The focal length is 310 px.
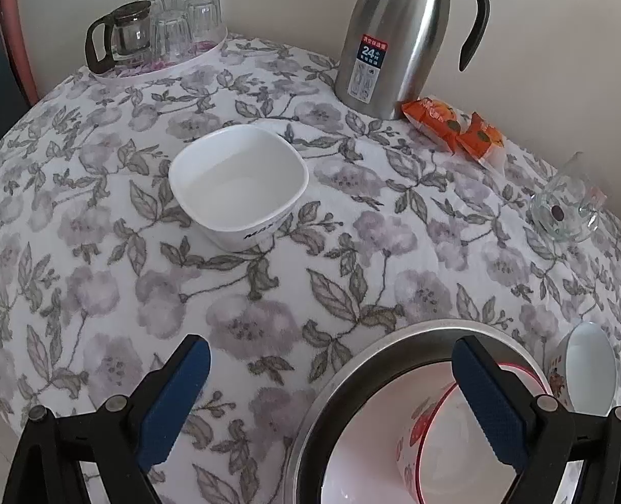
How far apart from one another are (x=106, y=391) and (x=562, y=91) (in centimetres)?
73.3

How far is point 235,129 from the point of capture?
272 mm

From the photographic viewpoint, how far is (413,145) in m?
0.39

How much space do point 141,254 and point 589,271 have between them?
584 mm

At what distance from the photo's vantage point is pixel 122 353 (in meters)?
0.22

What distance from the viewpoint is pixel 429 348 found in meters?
0.20

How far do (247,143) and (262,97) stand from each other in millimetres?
158

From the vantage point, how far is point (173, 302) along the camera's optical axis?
0.822ft

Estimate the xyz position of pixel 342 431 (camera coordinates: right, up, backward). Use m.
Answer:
(0.017, -0.107, -0.164)

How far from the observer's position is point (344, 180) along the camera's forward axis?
338 mm

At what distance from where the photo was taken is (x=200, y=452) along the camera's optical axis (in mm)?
195

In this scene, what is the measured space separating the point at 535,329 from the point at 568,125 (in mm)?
399

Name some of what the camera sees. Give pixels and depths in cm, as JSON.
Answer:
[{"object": "steel basin", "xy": [330, 403], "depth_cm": 17.1}]

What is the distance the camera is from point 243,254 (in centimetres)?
28.1

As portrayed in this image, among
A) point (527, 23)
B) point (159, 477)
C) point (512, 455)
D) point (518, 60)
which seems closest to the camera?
point (512, 455)

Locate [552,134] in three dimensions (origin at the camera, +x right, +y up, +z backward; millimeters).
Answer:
(443, 219, -418)

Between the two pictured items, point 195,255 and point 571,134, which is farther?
point 571,134

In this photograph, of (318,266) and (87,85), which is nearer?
(318,266)
